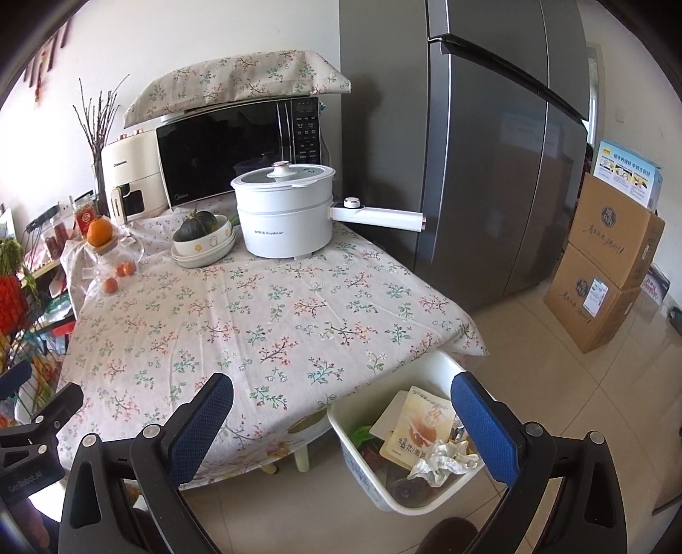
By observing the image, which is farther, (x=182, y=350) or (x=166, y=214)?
(x=166, y=214)

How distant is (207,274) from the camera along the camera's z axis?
532mm

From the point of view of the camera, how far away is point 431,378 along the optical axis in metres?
0.453

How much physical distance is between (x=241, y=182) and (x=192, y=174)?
0.735 ft

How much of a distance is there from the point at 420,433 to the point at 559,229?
3.372 ft

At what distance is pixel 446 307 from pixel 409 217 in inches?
8.08

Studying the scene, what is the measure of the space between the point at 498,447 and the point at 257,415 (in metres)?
0.286

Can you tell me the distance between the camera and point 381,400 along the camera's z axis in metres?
0.445

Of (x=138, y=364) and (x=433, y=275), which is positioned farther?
(x=433, y=275)

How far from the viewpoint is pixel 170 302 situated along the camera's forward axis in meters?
0.461

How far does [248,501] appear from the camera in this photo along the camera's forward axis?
42.0 cm

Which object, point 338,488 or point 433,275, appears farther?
point 433,275

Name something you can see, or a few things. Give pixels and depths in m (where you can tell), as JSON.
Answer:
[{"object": "fridge", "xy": [490, 171], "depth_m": 0.505}, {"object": "white bin", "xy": [362, 473]}, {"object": "floral tablecloth", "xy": [264, 315], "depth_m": 0.430}, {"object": "cream snack pouch", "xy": [420, 428], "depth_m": 0.359}]

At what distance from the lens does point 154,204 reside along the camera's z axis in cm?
63.1

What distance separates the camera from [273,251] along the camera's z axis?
1.786ft

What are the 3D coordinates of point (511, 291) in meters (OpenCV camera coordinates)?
(0.652, -0.032, 0.866)

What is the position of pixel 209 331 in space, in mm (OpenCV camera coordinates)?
(-224, 53, 402)

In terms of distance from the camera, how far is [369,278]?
1.666 ft
